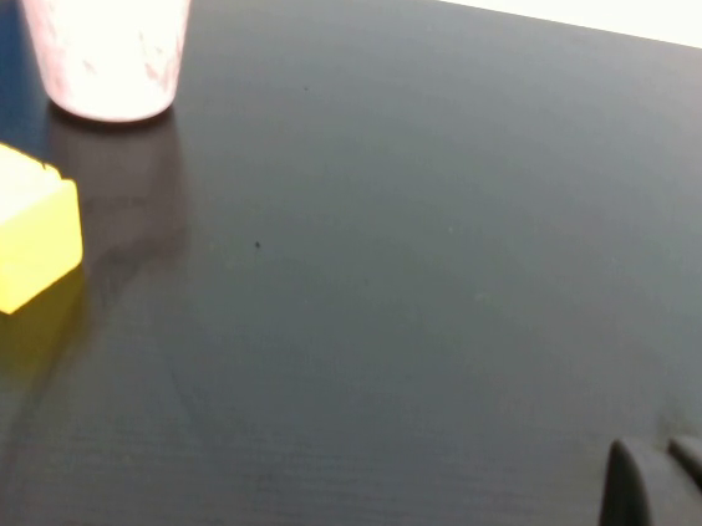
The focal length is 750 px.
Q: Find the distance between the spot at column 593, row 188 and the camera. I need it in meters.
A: about 0.388m
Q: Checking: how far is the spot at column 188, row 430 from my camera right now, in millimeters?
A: about 229mm
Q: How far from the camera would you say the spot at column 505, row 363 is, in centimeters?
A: about 27.7cm
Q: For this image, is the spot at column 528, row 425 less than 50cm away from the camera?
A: yes
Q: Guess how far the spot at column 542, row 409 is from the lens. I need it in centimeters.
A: about 26.2cm
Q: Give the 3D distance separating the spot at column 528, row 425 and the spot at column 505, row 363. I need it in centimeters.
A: about 3.0cm
